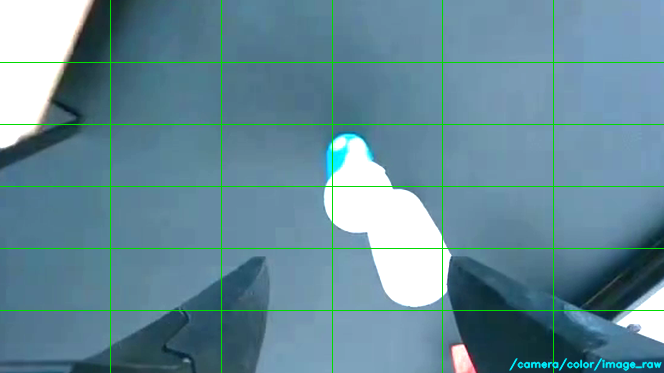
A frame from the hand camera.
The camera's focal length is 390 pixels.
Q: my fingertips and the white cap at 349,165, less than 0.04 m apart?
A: no
